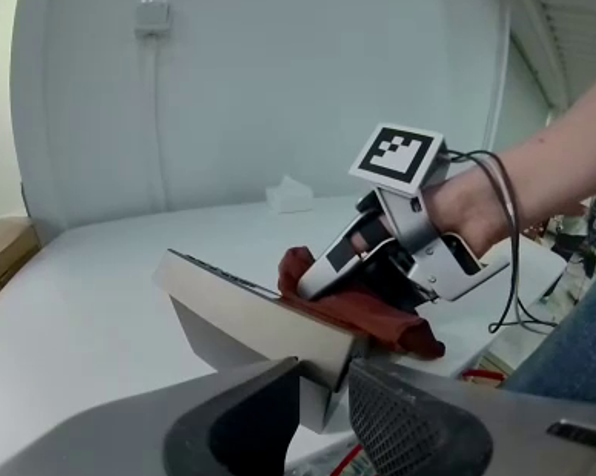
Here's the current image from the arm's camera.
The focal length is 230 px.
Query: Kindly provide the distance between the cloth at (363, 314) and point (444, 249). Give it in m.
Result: 0.087 m
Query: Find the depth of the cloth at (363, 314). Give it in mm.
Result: 190 mm
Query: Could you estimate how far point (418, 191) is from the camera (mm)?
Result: 158 mm
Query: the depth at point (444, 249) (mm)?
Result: 158 mm
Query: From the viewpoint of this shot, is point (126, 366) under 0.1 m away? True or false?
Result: false
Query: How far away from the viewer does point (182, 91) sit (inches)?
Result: 20.0 in
